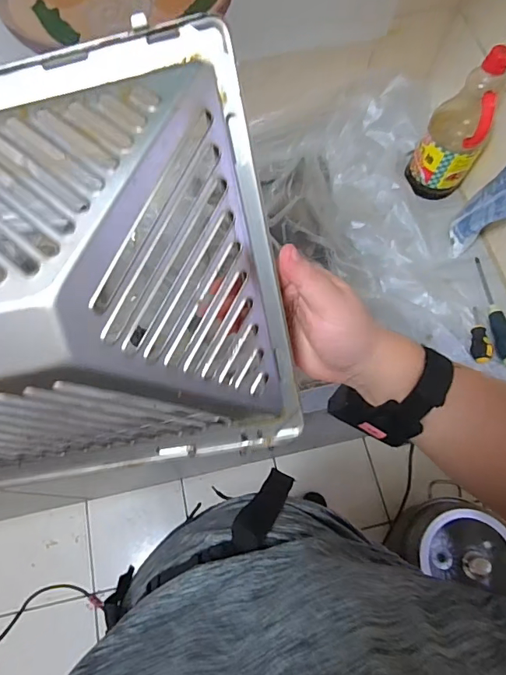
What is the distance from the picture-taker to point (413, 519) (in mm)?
1221

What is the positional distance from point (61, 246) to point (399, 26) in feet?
2.769

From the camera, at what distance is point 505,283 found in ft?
2.666

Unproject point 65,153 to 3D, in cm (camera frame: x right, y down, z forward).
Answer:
(-11.1, -10.8, 25.8)

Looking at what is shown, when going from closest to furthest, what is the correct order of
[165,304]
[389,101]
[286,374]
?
[165,304]
[286,374]
[389,101]

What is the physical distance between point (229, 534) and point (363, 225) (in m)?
0.586

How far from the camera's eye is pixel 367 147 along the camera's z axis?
87.8 centimetres

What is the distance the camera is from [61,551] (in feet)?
4.305

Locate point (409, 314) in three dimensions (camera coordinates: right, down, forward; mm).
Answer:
(236, -34, 683)

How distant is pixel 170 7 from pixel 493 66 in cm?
48.7

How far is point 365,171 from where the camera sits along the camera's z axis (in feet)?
2.816

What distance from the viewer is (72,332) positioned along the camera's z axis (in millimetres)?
256

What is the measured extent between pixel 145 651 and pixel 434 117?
34.75 inches

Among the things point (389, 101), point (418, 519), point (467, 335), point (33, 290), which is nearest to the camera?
point (33, 290)

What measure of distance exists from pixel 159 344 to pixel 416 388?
19.1 cm

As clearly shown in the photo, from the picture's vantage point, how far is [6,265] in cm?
24.8

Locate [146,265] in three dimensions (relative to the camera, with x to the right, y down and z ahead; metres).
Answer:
(-0.065, -0.044, 0.268)

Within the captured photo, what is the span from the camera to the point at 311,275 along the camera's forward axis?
0.976 feet

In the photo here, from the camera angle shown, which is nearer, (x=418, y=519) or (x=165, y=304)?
(x=165, y=304)

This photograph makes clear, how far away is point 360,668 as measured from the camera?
23.7 centimetres

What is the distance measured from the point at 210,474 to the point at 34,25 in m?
1.195

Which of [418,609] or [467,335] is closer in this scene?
[418,609]

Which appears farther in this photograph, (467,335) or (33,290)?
(467,335)
